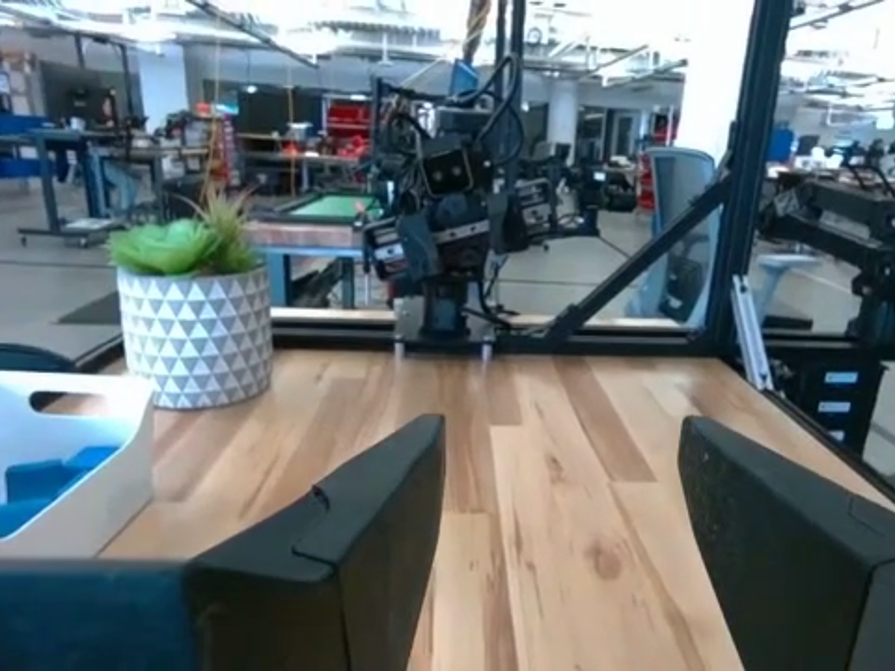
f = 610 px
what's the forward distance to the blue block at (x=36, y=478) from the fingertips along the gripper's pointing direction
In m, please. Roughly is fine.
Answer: Along the tool axis, the blue block at (x=36, y=478) sits beyond the tool tip by 0.24 meters.
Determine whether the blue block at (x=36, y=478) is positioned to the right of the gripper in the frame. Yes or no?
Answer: No.
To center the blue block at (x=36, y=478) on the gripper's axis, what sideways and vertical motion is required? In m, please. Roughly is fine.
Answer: To line the gripper up with the blue block at (x=36, y=478) in its own frame, it should move 0.33 meters left and 0.17 meters down.
